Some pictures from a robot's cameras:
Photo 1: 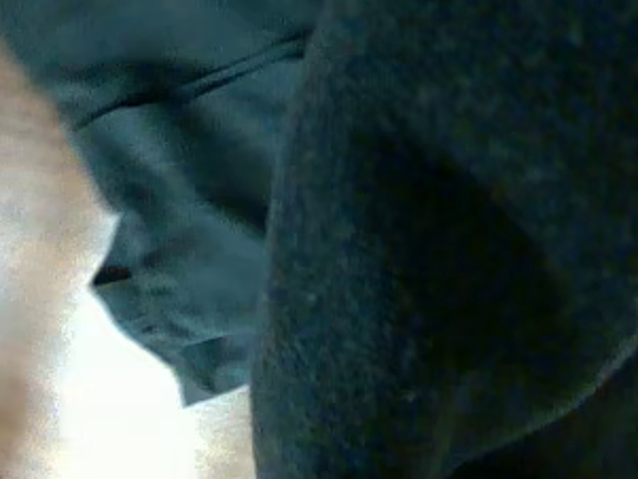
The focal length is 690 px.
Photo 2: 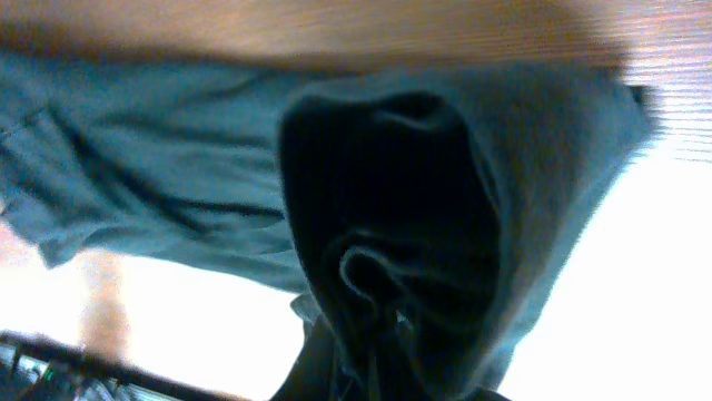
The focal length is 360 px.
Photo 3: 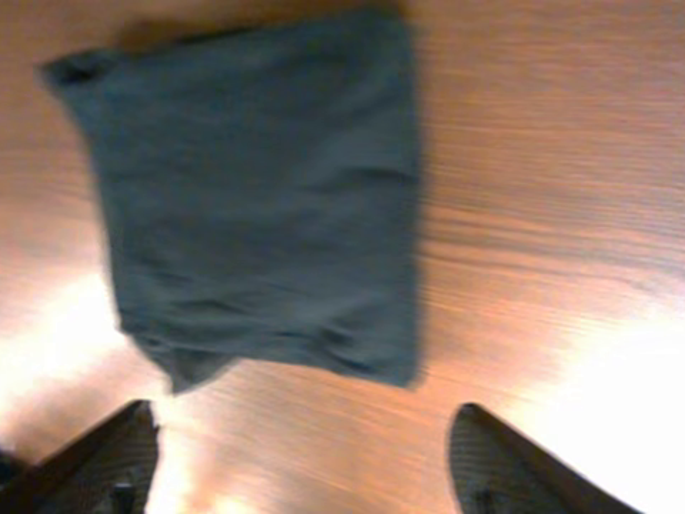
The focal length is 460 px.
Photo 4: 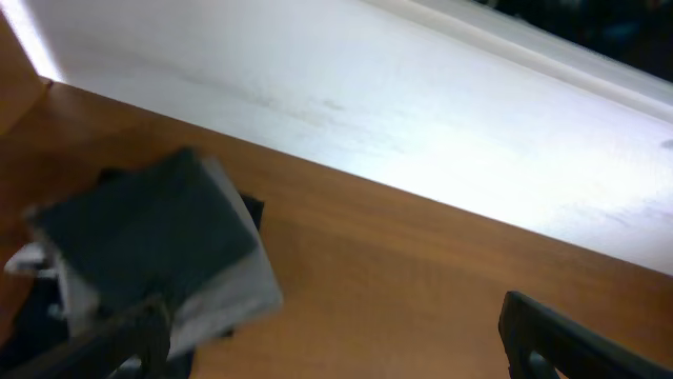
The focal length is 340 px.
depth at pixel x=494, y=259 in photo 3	24.7 cm.
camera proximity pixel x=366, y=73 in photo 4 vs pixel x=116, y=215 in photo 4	Pixel x=116, y=215 in photo 4.
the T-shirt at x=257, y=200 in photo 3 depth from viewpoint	24.7 cm.
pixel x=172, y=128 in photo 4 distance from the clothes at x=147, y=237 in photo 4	31.9 cm.
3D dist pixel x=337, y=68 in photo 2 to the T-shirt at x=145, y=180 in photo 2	19.7 cm.
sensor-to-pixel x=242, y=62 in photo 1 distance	24.6 cm.
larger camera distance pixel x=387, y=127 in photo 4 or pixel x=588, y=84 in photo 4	Pixel x=387, y=127 in photo 4.
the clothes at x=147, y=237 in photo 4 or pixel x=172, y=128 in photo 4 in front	The clothes at x=147, y=237 in photo 4.
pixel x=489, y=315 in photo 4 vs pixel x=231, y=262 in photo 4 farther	Pixel x=489, y=315 in photo 4.
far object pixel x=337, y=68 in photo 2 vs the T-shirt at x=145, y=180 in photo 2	The T-shirt at x=145, y=180 in photo 2.
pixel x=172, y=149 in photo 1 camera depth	26.7 cm.
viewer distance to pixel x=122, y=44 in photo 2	25.5 cm.
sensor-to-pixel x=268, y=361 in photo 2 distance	39.0 cm.
